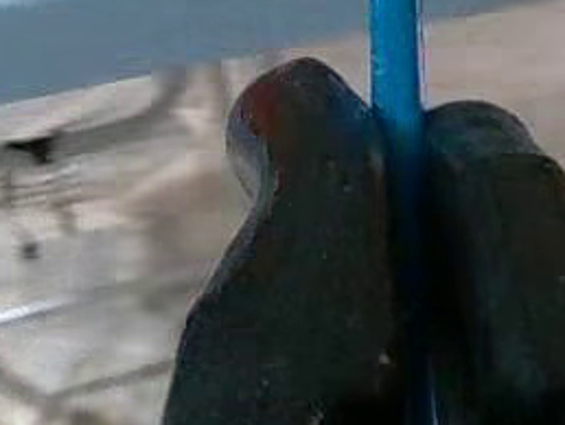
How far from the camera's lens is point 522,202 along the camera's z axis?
0.070m

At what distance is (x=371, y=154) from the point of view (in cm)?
7.9

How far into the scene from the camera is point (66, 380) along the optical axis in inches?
42.79

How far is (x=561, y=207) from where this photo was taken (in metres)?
0.070

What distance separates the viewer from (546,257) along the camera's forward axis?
65 millimetres

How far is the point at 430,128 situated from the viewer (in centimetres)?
9.0

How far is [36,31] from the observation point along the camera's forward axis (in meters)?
0.300

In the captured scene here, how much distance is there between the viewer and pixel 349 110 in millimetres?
87
